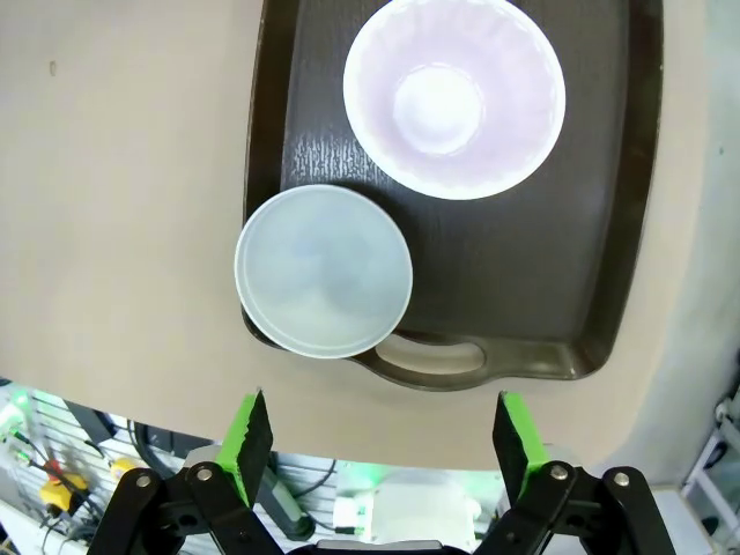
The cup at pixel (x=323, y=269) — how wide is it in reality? Around 0.117 metres.
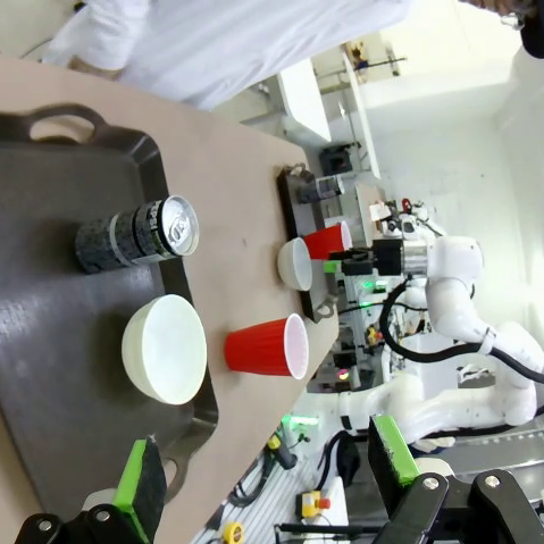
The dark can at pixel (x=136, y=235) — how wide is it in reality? Around 0.048 metres.
